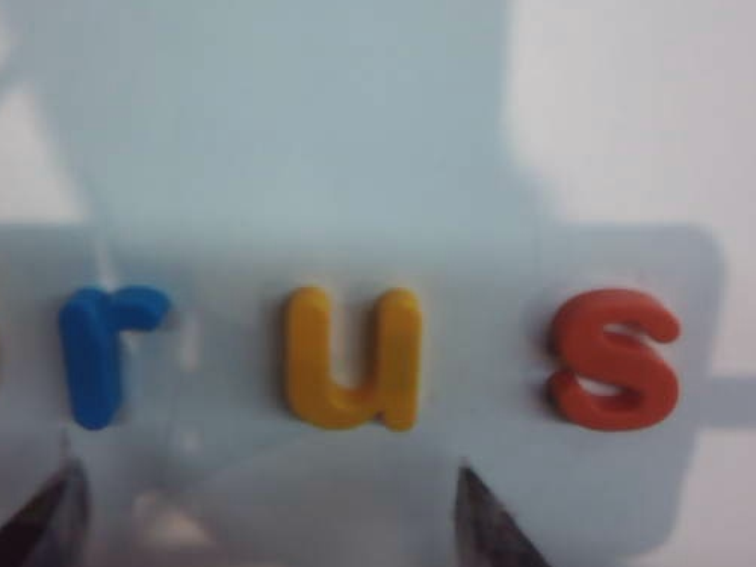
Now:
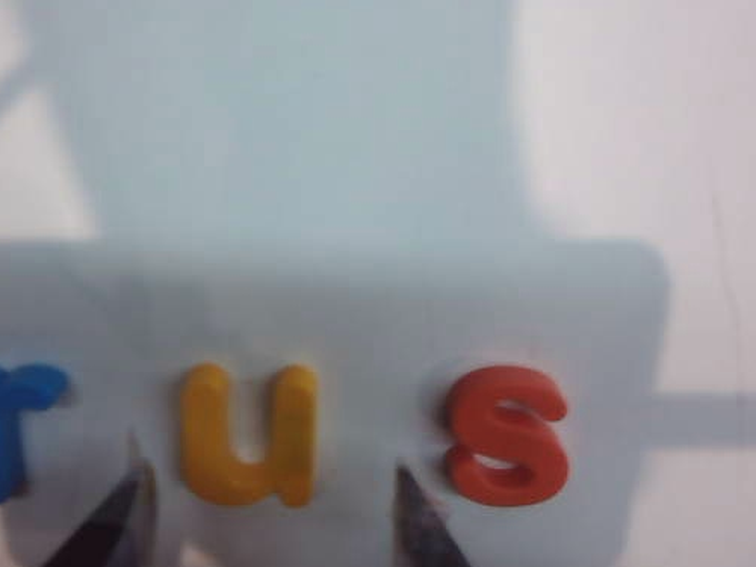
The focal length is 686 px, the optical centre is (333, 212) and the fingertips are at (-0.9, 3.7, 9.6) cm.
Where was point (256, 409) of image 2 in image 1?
[359, 333]
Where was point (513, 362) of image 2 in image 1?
[621, 285]
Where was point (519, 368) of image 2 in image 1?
[628, 291]
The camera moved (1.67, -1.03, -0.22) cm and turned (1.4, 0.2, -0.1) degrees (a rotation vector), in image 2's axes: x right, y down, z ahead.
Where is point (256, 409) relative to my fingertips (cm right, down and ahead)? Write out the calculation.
In image 1: (359, 333)
Lens distortion: small
With the camera's turn undone = (359, 333) rotated by (-1.4, -0.2, 0.1) degrees = (356, 350)
Disparity in x = 356 - 256 = 100 px
Pixels from centre = 356 - 333 = 23 px
Depth = (focal length * move right - pixels from centre * move ahead) / disparity = (686 * 1.67 - 23 * (-0.22)) / 100 = (1145.62 - (-5.06)) / 100 = 1150.68 / 100 = 11.5 cm
Right of the camera = (x - centre x) * depth / focal length = (256 - 333) * 11.5 / 686 = -1.3 cm
Down from the camera = (y - centre y) * depth / focal length = (409 - 212) * 11.5 / 686 = 3.3 cm
From the fingertips = (right, down, depth) - fingertips = (-1.3, 3.3, 11.5) - (-0.9, 3.7, 9.6) = (-0.4, -0.4, 1.9) cm
Between the fingers? no
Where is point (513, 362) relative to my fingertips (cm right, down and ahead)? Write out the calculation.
In image 1: (621, 285)
Lens distortion: small
With the camera's turn undone = (621, 285) rotated by (-1.4, -0.2, 0.1) degrees = (619, 302)
Disparity in x = 619 - 513 = 106 px
Pixels from centre = 619 - 333 = 286 px
Depth = (focal length * move right - pixels from centre * move ahead) / disparity = (686 * 1.67 - 286 * (-0.22)) / 106 = (1145.62 - (-62.92)) / 106 = 1208.54 / 106 = 11.4 cm
Right of the camera = (x - centre x) * depth / focal length = (513 - 333) * 11.4 / 686 = 3.0 cm
Down from the camera = (y - centre y) * depth / focal length = (362 - 212) * 11.4 / 686 = 2.5 cm
From the fingertips = (right, down, depth) - fingertips = (3.0, 2.5, 11.4) - (-0.9, 3.7, 9.6) = (3.9, -1.2, 1.8) cm
Between the fingers? no
